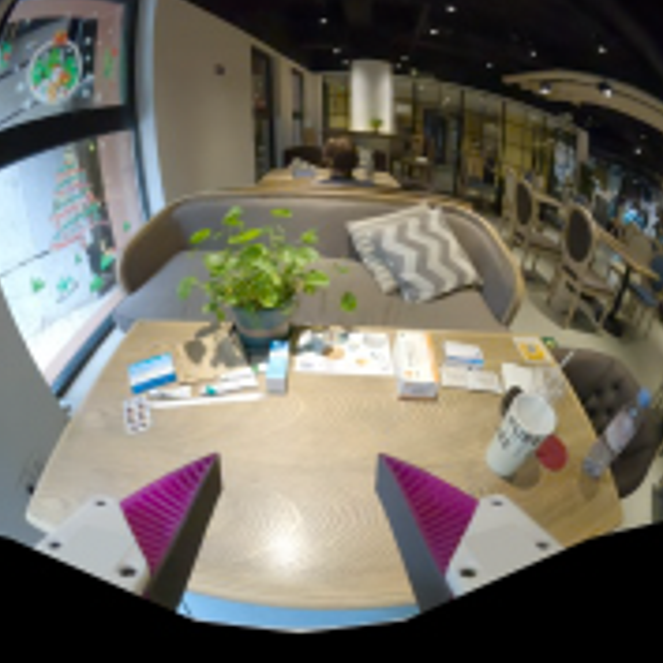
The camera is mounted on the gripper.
Query: Find any table. Give the pixel, then the depth in cm.
Result: (294, 500), 45.2cm
Query: Point to any vessels, then give the depth in cm.
Result: (530, 406), 47.5cm
